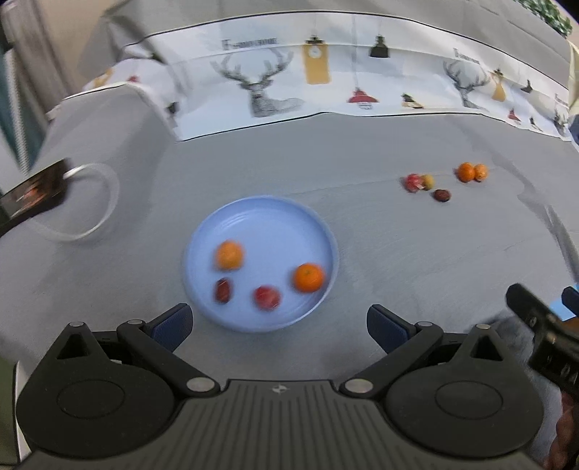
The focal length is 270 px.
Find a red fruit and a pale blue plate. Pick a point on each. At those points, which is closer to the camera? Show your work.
Red fruit: pixel (266, 296), depth ≈ 31.9 cm
Pale blue plate: pixel (280, 234), depth ≈ 38.8 cm
Comparison: 31.9 < 38.8
Closer to the camera: red fruit
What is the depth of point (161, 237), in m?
0.371
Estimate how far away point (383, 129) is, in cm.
52.9
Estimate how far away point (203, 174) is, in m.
0.468
